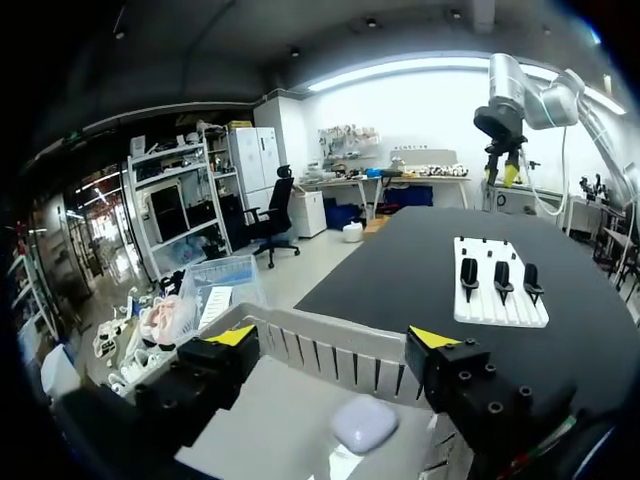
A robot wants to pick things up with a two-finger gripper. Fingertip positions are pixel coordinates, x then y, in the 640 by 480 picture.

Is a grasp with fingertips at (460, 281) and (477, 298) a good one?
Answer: No

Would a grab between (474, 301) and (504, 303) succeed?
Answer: No

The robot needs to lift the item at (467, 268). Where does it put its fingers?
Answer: [[453, 282], [482, 285]]

